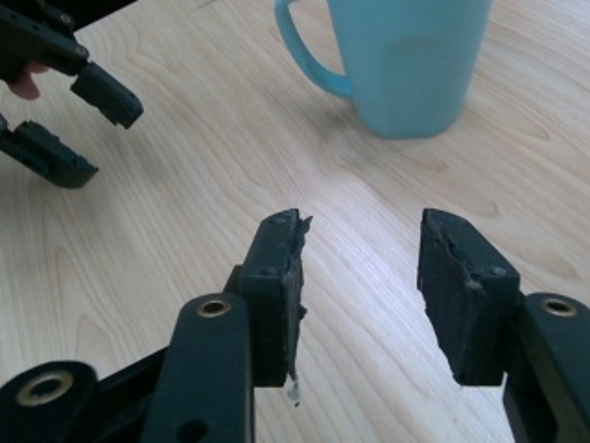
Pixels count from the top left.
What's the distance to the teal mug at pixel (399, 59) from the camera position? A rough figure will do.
Approximately 20cm.
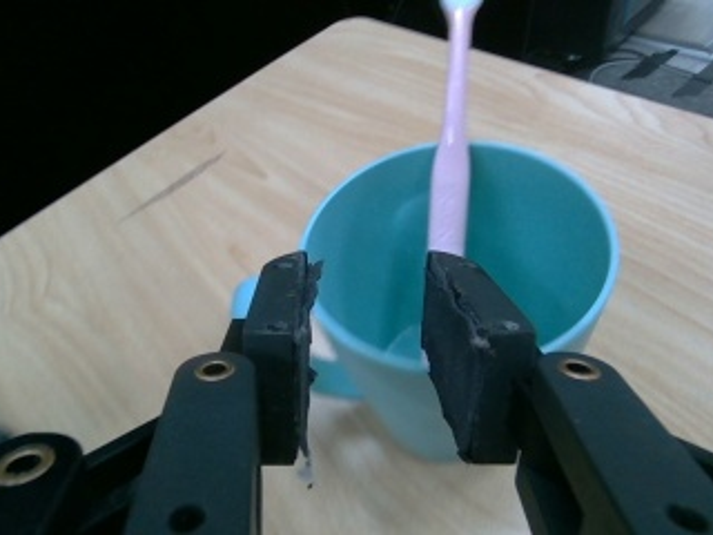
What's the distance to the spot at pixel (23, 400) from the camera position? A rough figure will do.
Approximately 25cm.
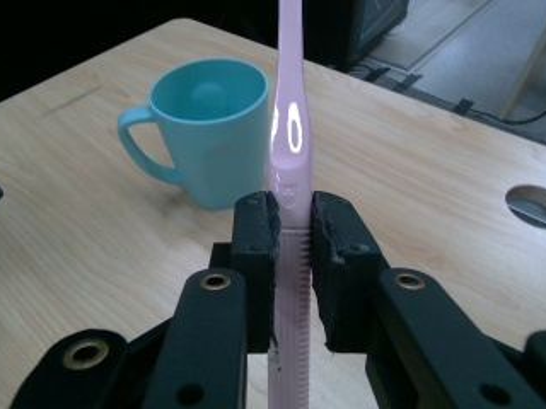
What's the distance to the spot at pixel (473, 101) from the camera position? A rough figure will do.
Approximately 152cm.
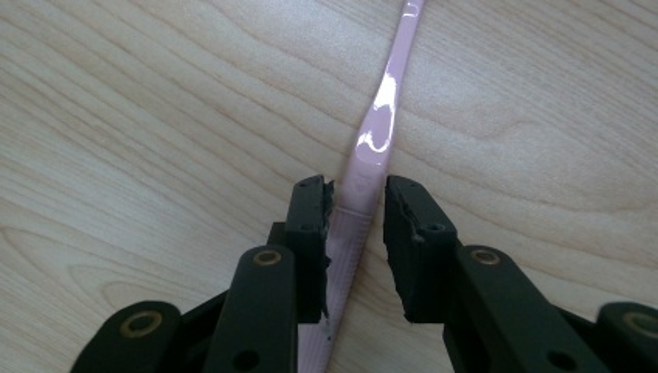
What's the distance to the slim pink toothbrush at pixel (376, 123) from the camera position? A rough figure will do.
Approximately 11cm.
